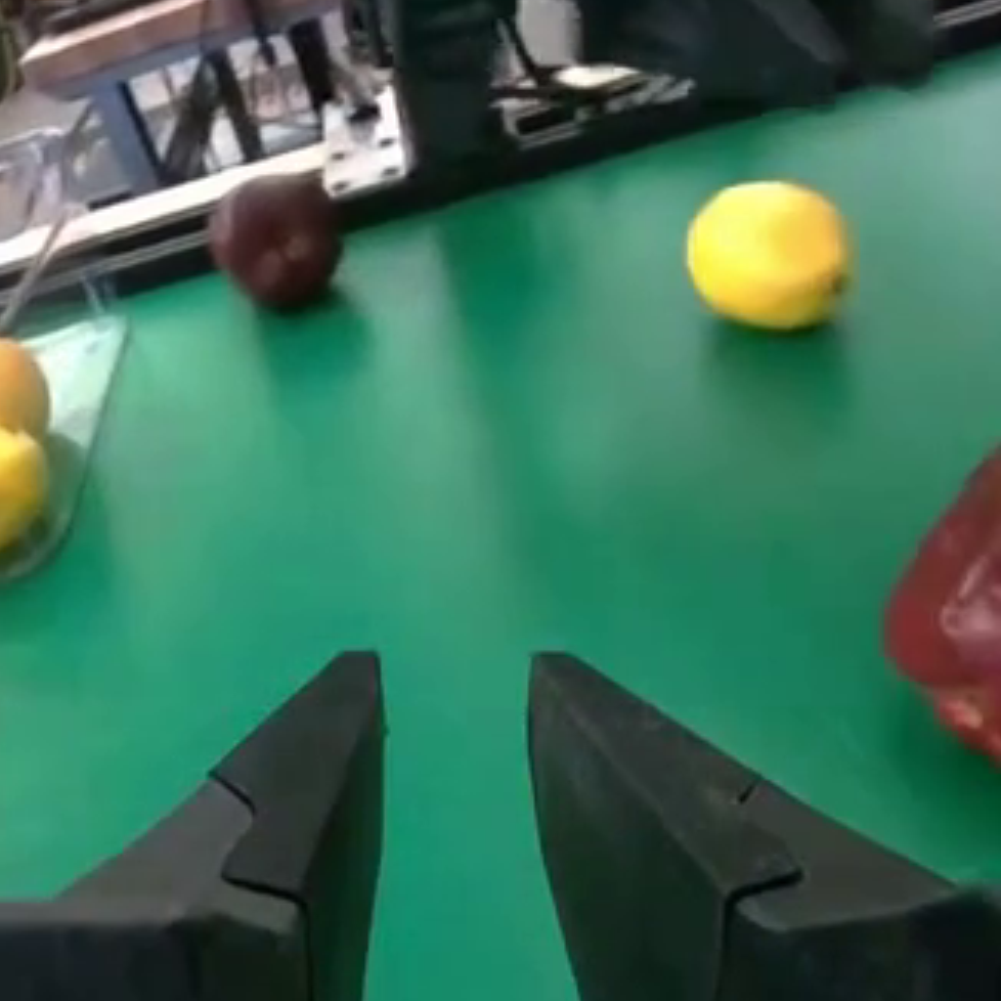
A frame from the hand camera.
1. If the image were wrongly displayed as its mirror image, which way would one look from the lemon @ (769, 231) to find the dark red apple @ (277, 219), right or left?
a: right
b: left
a: right
2. If this photo were rotated a quarter turn anticlockwise, which part would the dark red apple end up in, bottom or top?
a: bottom
b: top
a: bottom
3. After a top-bottom mirror of this image, would the lemon sit in the left or right half?
a: right
b: left
a: right
